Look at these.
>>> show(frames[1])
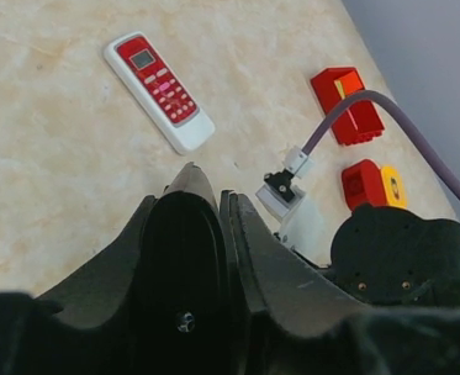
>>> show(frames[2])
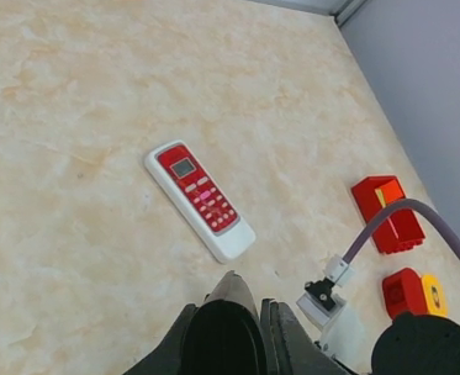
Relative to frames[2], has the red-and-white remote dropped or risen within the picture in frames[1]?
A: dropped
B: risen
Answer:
B
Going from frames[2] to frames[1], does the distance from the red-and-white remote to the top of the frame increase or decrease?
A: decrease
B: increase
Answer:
A
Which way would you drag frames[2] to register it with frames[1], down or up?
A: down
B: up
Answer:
B
